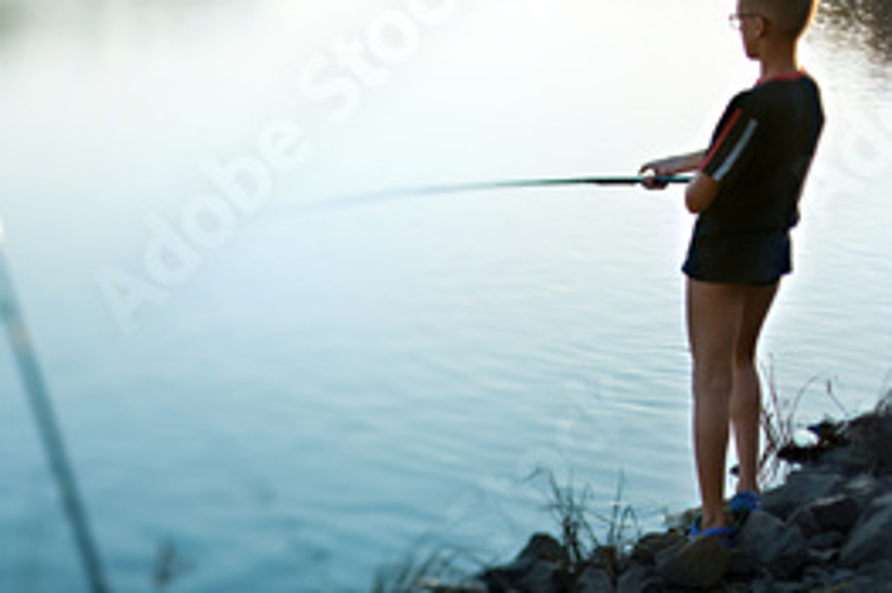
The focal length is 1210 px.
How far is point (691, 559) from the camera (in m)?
3.12
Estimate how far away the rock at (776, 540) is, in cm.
316.0
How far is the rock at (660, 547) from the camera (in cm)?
360.0
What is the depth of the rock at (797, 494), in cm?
373.4
